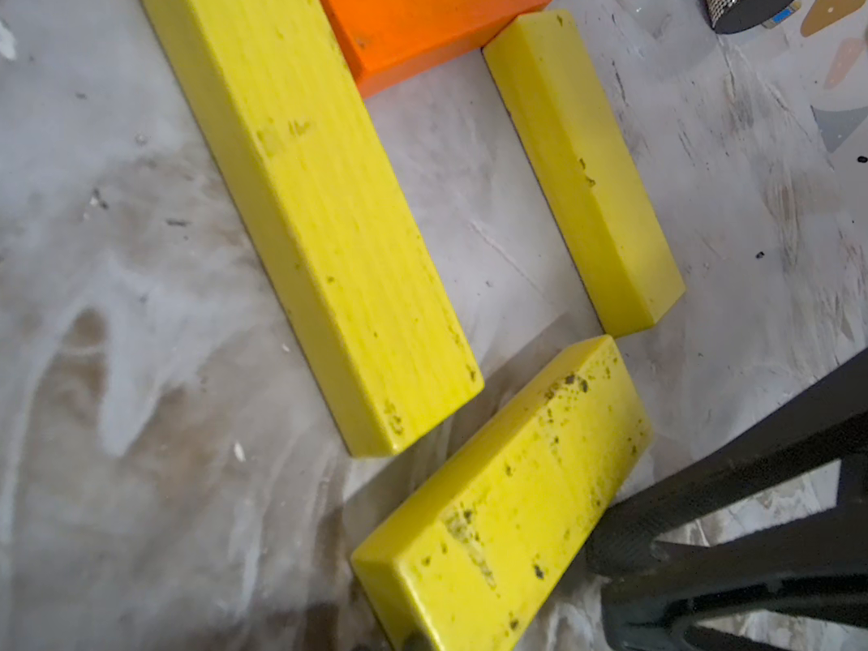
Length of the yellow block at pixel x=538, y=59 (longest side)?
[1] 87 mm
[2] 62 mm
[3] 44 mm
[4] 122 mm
1
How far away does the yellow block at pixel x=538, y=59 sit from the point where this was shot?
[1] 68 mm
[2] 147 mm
2
